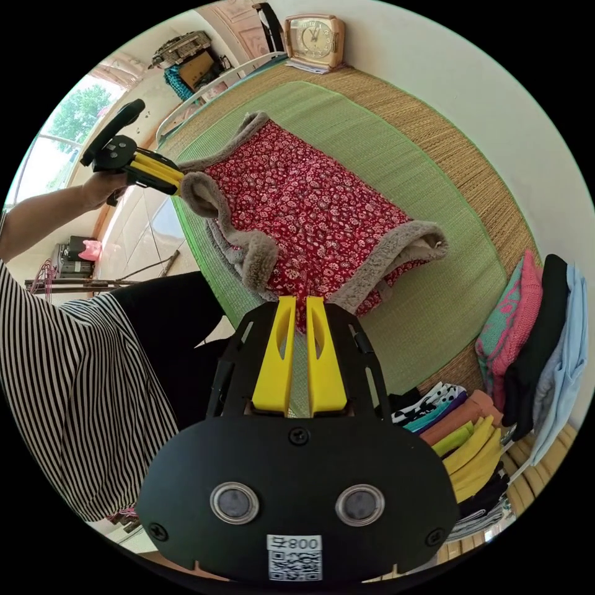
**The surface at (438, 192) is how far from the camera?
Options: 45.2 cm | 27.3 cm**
27.3 cm

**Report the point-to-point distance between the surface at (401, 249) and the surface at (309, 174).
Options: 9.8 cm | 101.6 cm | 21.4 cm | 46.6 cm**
21.4 cm

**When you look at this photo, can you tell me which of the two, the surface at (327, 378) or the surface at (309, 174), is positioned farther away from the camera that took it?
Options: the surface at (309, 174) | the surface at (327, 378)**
the surface at (309, 174)

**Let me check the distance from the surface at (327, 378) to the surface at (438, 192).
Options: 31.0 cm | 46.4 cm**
46.4 cm

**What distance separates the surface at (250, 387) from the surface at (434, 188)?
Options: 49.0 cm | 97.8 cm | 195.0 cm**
49.0 cm

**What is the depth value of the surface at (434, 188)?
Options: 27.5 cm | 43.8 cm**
27.5 cm

